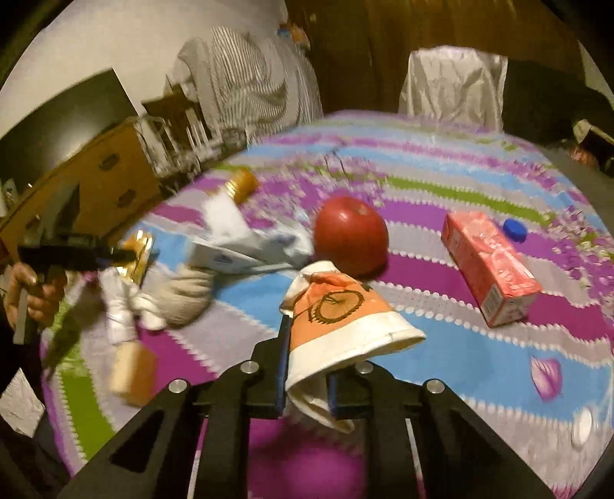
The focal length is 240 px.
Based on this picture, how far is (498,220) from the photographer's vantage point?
0.764ft

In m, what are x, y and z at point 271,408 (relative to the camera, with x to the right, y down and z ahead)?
(-0.011, 0.044, 0.062)

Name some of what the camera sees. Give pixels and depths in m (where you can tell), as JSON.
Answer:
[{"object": "red carton", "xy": [489, 264], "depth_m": 0.148}, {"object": "small tan block", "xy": [132, 364], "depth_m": 0.136}, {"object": "blue cap", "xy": [515, 230]}, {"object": "draped chair", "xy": [453, 88], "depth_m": 0.823}, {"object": "balled sock", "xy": [184, 295], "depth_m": 0.190}, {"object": "red apple", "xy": [351, 234], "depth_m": 0.188}]

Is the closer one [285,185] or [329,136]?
[285,185]

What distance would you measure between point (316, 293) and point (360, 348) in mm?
43

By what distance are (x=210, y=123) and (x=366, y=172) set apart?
129.9 cm

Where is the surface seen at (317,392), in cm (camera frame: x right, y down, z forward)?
(0.5, 5.1, 8.3)

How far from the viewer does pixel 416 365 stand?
5.33 inches

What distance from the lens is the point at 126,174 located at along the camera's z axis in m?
0.752

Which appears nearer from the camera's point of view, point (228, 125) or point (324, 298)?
point (324, 298)

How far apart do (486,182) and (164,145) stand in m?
1.521

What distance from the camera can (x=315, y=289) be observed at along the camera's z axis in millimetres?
113

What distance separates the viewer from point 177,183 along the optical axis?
1.022 m

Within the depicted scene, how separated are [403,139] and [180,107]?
1.414m

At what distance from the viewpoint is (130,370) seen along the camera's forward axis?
0.431ft

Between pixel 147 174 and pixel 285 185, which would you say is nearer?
pixel 285 185

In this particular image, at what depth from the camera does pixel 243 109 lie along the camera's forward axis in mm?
1131

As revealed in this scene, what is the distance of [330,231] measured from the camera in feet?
0.619
